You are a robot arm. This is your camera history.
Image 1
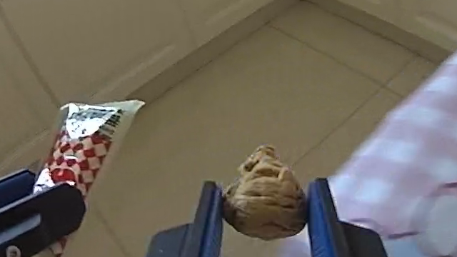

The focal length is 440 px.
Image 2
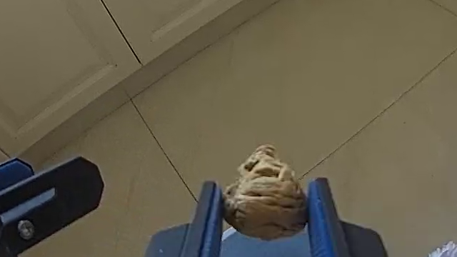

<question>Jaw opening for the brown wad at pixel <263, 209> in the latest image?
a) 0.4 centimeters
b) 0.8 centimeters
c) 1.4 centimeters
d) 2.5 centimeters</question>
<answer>d</answer>
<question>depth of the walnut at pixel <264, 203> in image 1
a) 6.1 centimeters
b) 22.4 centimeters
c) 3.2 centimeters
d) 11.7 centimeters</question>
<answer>d</answer>
